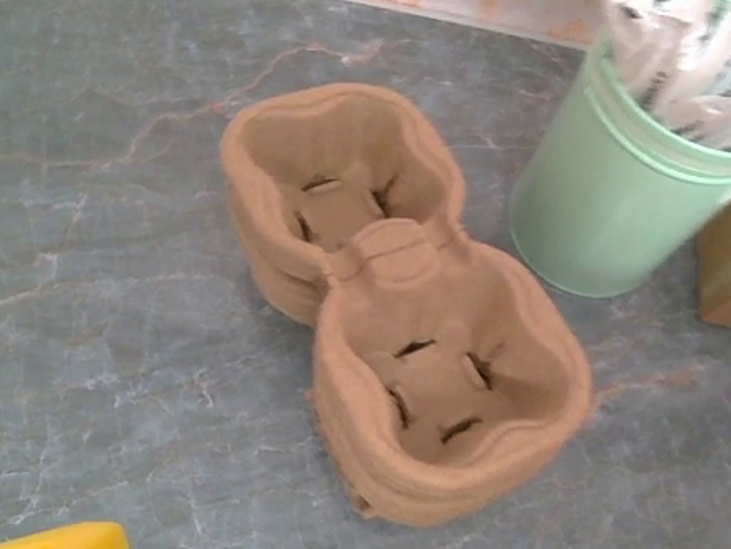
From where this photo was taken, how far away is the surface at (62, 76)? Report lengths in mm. 447 millimetres
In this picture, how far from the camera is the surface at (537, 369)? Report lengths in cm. 28.3 centimetres
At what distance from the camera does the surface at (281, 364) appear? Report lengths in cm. 37.8 centimetres
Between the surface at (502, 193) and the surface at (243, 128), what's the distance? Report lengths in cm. 18.8 centimetres
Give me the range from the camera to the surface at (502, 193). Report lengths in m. 0.437 metres
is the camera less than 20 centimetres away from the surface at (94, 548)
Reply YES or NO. YES
